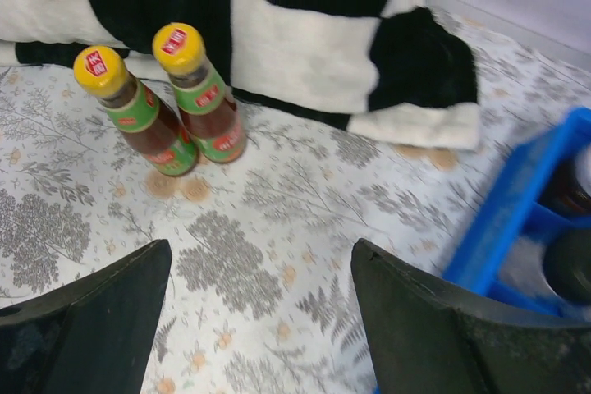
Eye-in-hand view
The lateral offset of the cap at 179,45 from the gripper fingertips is 5.3 centimeters to the left.
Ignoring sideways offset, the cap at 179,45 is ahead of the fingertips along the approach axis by 14.4 centimeters.
